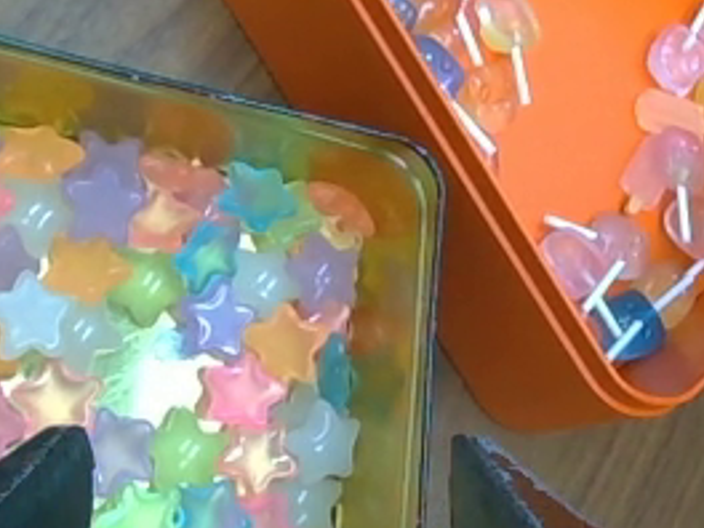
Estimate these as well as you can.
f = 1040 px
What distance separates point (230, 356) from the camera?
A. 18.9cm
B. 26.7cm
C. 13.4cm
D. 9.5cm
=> B
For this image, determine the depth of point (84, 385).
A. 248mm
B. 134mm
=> A
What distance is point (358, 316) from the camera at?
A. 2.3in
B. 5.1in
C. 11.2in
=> C
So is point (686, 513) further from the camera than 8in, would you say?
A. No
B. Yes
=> B
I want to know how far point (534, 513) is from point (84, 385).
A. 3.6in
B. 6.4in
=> B
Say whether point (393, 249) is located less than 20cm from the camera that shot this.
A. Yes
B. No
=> B
